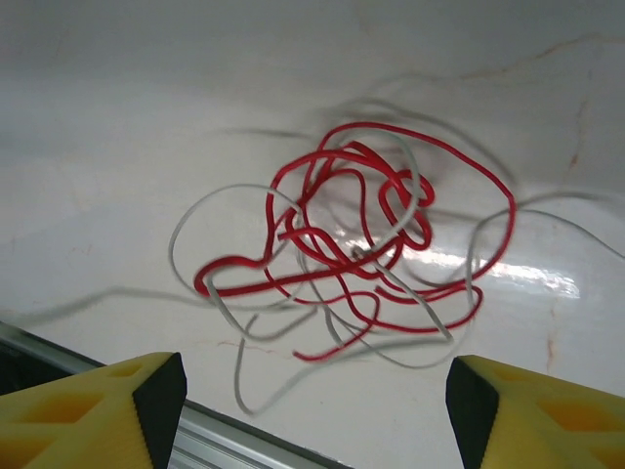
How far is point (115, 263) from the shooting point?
24.1 cm

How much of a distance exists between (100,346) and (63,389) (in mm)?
256

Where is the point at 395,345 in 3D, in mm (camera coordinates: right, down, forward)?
(40, 52, 178)

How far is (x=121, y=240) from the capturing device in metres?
0.230

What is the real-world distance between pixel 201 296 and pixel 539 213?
0.172 meters

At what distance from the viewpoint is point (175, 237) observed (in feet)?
0.687

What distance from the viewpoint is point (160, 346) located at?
0.258 m

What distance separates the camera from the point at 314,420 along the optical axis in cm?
22.4

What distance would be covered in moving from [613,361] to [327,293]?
0.373ft

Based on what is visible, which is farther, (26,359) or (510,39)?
(26,359)

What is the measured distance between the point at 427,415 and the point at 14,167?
28.8cm

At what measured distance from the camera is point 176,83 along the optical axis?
17.0cm

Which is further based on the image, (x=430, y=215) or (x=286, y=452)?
(x=286, y=452)

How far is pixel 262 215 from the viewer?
0.589 feet

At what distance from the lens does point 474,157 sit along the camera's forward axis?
132mm

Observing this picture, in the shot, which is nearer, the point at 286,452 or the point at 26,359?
the point at 286,452

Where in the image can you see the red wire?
(322, 269)

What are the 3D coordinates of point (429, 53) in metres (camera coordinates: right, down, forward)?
(0.039, -0.060, 0.125)
